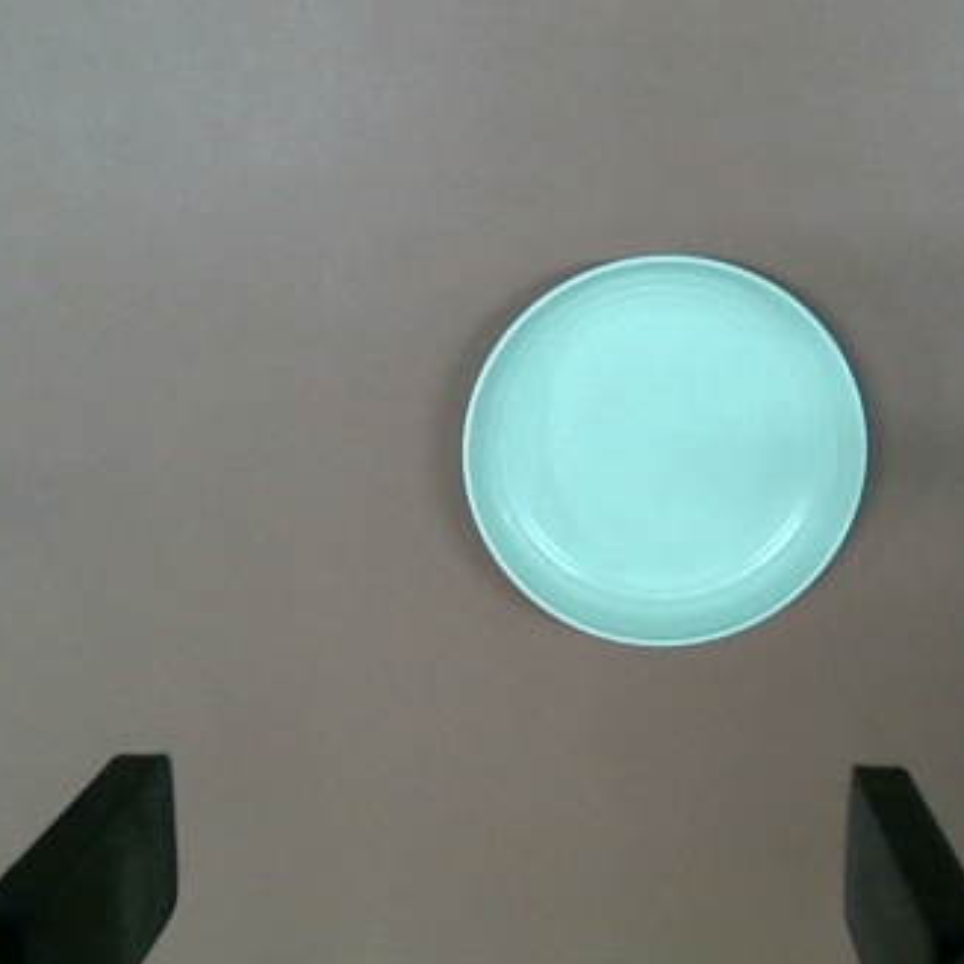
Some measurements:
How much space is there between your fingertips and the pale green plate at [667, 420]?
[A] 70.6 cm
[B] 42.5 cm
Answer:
B
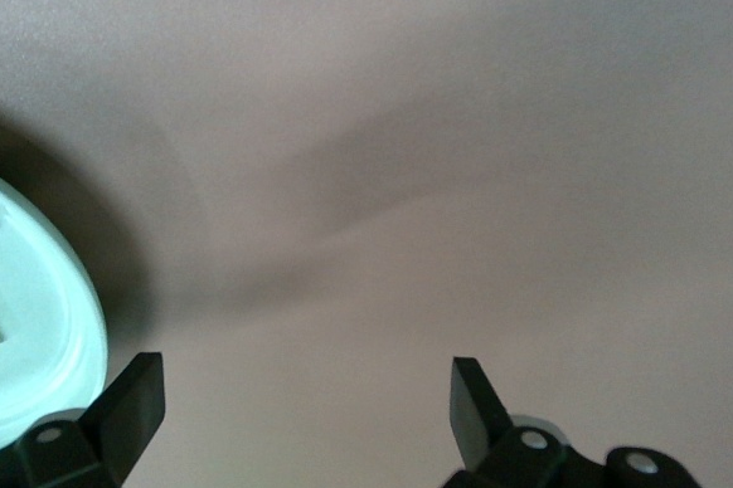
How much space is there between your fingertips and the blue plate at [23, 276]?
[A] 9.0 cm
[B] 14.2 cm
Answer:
B
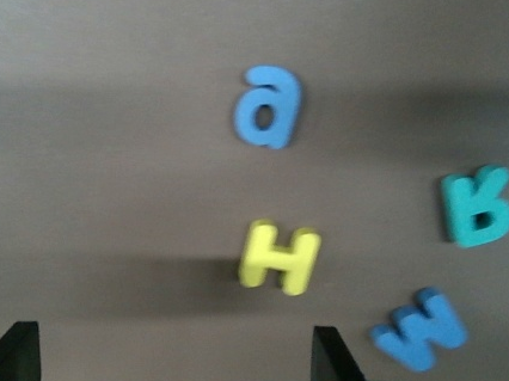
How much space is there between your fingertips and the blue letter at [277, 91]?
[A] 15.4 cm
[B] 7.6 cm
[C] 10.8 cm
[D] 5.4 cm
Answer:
C
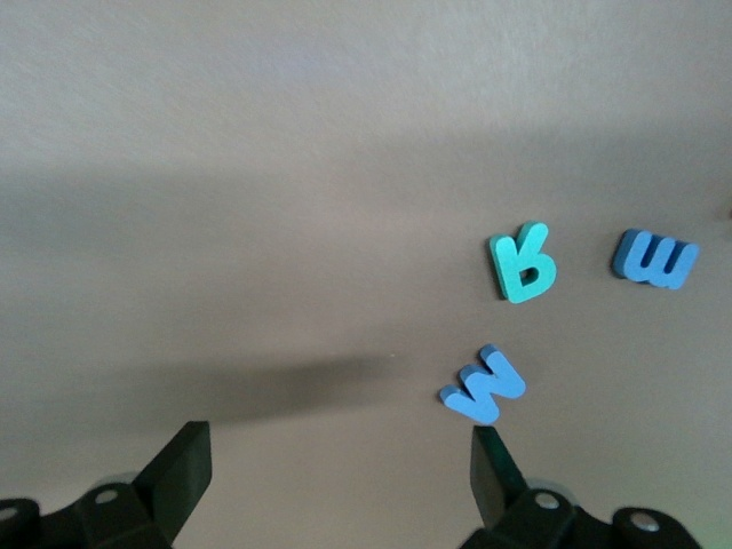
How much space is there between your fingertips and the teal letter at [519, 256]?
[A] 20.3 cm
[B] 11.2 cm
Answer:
B
